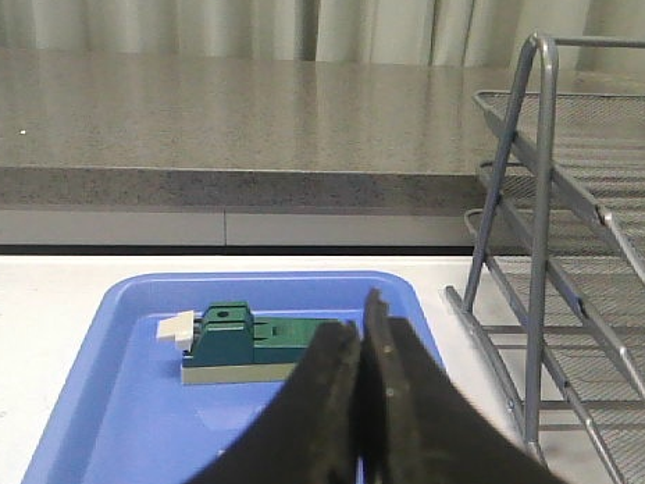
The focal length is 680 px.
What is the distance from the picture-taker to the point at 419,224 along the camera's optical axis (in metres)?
0.73

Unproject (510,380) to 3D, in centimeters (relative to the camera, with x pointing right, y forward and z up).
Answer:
(13.9, 50.3, -10.2)

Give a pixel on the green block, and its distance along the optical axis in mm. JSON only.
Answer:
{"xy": [242, 340], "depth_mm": 508}

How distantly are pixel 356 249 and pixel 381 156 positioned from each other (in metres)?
0.11

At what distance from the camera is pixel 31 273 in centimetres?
67.6

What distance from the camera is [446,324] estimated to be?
0.61m

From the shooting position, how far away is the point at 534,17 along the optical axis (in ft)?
4.06

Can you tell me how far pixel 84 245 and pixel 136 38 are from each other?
61.9cm

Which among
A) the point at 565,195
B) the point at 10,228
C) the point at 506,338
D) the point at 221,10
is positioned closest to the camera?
the point at 565,195

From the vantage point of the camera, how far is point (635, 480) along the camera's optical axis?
17.17 inches

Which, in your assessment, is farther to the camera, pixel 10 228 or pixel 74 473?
pixel 10 228

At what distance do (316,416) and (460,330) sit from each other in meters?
0.54

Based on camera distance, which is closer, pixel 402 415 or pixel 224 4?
pixel 402 415

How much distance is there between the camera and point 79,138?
76.0cm

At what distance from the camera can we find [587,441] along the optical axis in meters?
0.48

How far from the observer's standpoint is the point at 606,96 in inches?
24.83

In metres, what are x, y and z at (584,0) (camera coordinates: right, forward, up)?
(0.477, 1.205, 0.439)

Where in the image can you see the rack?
(640,252)

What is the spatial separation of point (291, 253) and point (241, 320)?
23.0 centimetres
